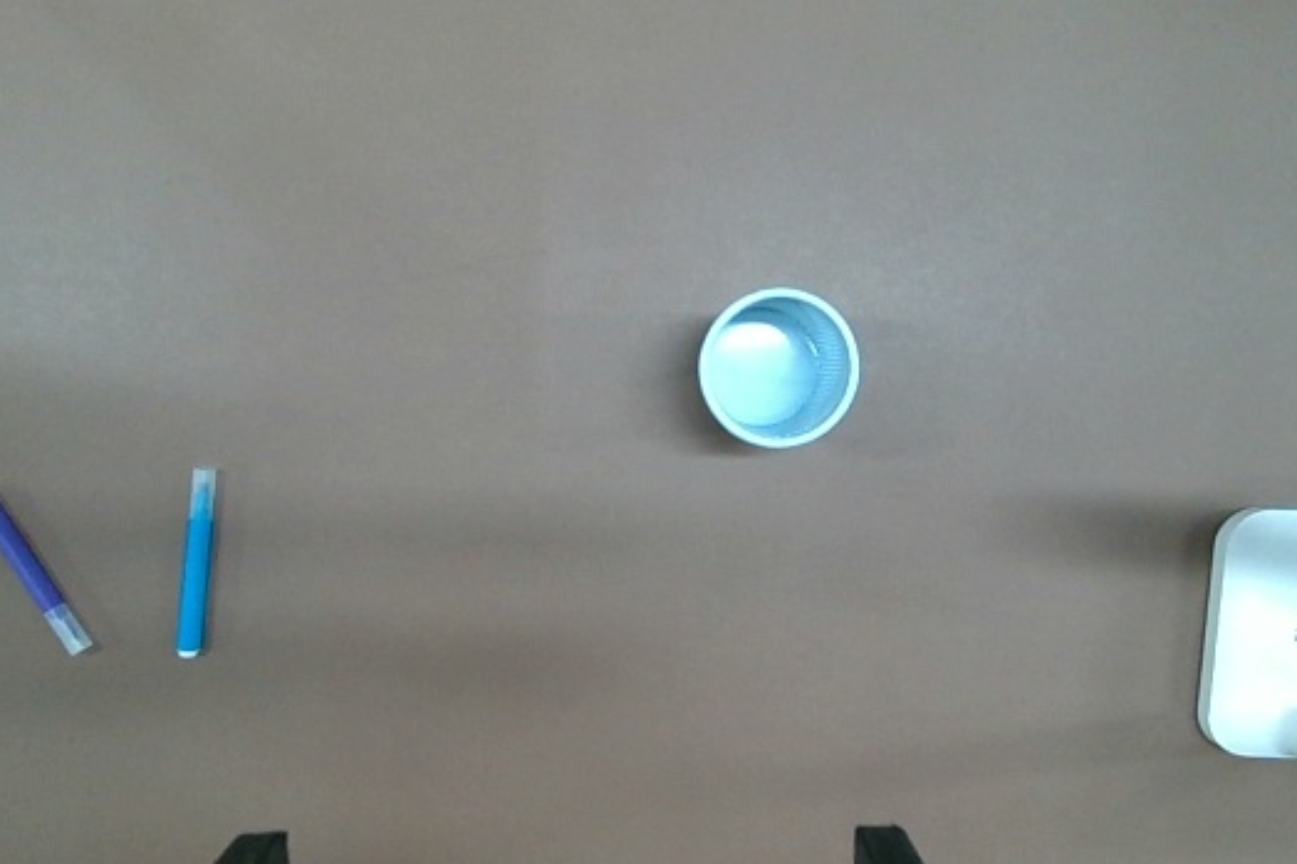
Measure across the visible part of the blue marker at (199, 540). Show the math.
True size ≈ 13.2 cm
Edges: (188, 657), (206, 468)
Size in pixels = √((206 − 188)² + (657 − 468)²) = 190 px
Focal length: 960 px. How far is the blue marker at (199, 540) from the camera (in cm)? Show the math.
Depth = focal length × true size / size in pixels = 960 × 13.2 / 190 = 66.7 cm
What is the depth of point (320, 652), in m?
0.668
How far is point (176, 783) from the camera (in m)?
0.683
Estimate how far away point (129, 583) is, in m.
0.667
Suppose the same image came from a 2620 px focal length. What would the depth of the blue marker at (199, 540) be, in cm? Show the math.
Depth = focal length × true size / size in pixels = 2620 × 13.2 / 190 = 182.0 cm
